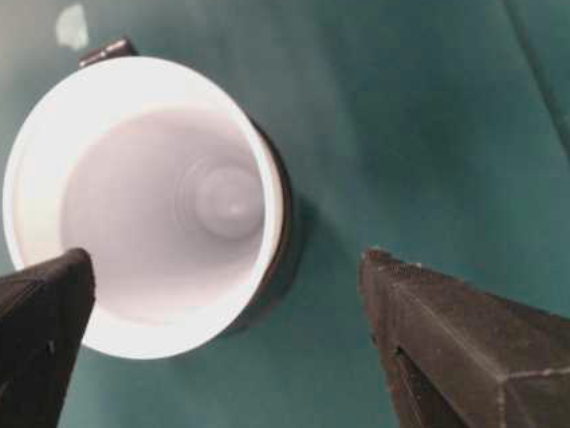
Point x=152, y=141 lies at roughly 11.1 inches from the camera.
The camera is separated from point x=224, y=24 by 13.3 inches.
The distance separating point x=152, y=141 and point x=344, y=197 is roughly 3.1 inches.
